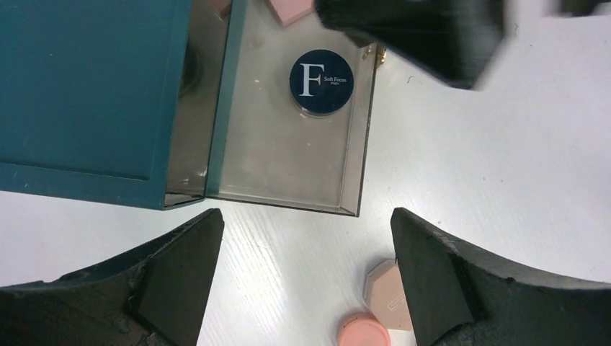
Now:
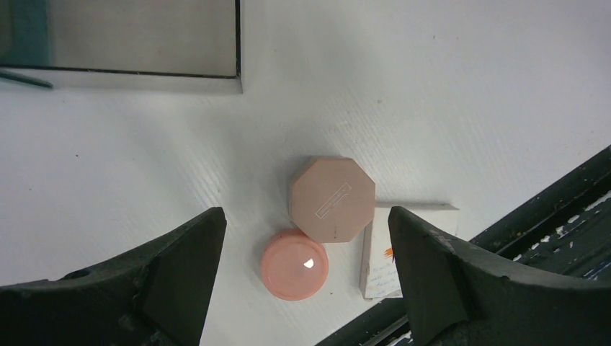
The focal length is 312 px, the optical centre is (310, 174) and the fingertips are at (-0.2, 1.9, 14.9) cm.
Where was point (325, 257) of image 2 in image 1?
[388, 339]
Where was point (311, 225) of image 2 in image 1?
[382, 314]
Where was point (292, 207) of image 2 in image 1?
[370, 297]
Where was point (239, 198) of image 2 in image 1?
[328, 282]
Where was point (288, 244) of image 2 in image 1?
[362, 325]
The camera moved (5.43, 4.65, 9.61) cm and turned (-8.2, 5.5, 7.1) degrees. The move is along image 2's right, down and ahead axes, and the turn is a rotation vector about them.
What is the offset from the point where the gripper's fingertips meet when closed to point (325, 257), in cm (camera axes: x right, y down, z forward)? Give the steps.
Same point in image 1: (388, 339)
Lens distortion: small
Without the rotation = (388, 339) rotated by (8.2, -5.5, -7.1) degrees = (369, 275)
Shift in x = 369 - 325 = 44 px
Pixels from centre = 369 - 310 = 59 px
Depth = (focal length * move right - pixels from centre * move ahead) / shift = (312 * 5.43 - 59 * 9.61) / 44 = (1694.16 - 566.99) / 44 = 1127.17 / 44 = 25.6 cm
Right of the camera = (x - centre x) * depth / focal length = (325 - 310) * 25.6 / 312 = 1.2 cm
Down from the camera = (y - centre y) * depth / focal length = (257 - 174) * 25.6 / 312 = 6.8 cm
Offset = (right, down, depth) - fingertips = (1.2, 6.8, 25.6) - (-0.2, 1.9, 14.9) = (1.4, 4.9, 10.7) cm
Between the fingers? no
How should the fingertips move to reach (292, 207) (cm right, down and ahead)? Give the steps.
Same point in image 1: (370, 297)
Lens distortion: small
Without the rotation = (370, 297) rotated by (8.2, -5.5, -7.1) degrees = (349, 241)
Shift in x = 349 - 292 = 57 px
Pixels from centre = 349 - 310 = 39 px
Depth = (focal length * move right - pixels from centre * move ahead) / shift = (312 * 5.43 - 39 * 9.61) / 57 = (1694.16 - 374.79) / 57 = 1319.37 / 57 = 23.1 cm
Right of the camera = (x - centre x) * depth / focal length = (292 - 310) * 23.1 / 312 = -1.3 cm
Down from the camera = (y - centre y) * depth / focal length = (207 - 174) * 23.1 / 312 = 2.4 cm
Offset = (right, down, depth) - fingertips = (-1.3, 2.4, 23.1) - (-0.2, 1.9, 14.9) = (-1.1, 0.5, 8.2) cm
Between the fingers? no
